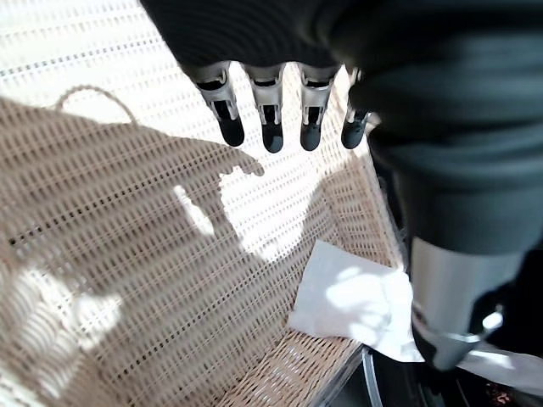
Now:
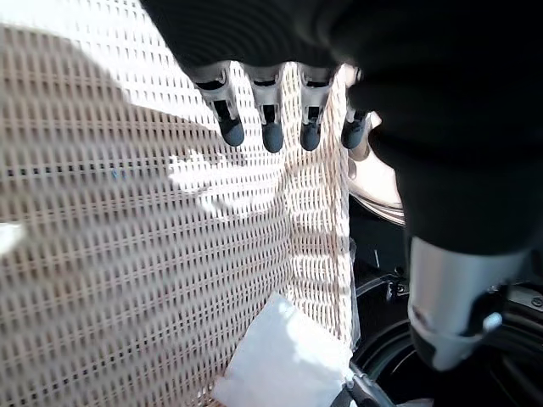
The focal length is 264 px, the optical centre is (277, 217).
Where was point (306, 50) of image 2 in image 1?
on the gripper
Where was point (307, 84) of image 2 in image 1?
on the gripper
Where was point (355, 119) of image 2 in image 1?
on the gripper
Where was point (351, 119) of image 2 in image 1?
on the gripper
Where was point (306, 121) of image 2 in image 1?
on the gripper
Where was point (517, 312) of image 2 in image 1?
out of view
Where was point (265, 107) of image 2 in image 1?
on the gripper
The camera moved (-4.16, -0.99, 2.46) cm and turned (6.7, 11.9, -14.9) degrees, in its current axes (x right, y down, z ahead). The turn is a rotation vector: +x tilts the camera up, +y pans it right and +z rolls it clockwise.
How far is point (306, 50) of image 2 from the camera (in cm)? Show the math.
Same point in image 1: it moves with the camera, so can't triangulate
Depth by eye ≈ 7.5 cm
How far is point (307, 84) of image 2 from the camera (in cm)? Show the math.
Same point in image 1: it moves with the camera, so can't triangulate
Depth by eye ≈ 13.4 cm
